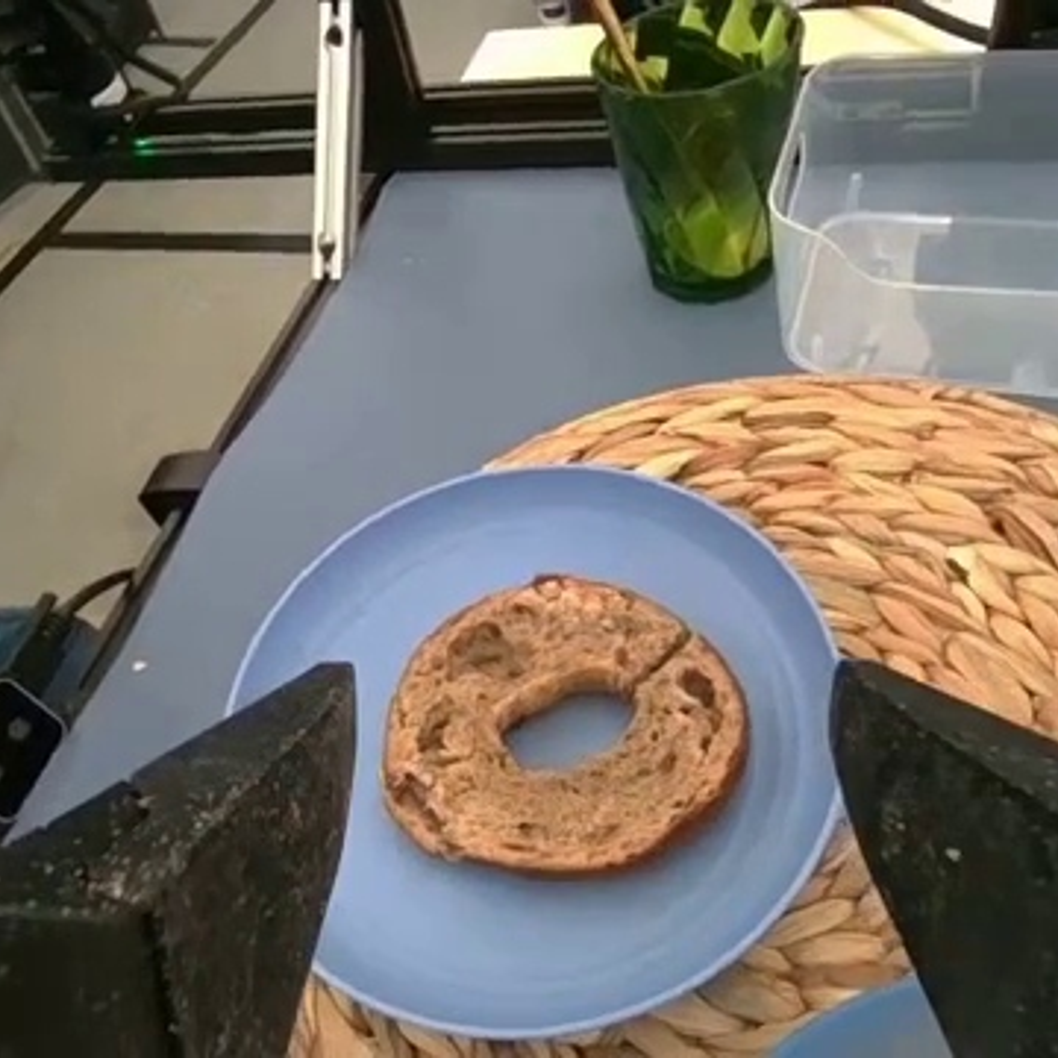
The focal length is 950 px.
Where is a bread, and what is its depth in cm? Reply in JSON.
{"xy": [562, 636], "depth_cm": 31.4}
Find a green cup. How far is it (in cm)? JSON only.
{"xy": [700, 130], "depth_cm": 39.7}
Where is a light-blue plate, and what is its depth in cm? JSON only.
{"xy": [489, 953], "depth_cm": 27.0}
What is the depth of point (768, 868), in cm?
26.1
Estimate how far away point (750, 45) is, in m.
0.42
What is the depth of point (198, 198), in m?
2.36
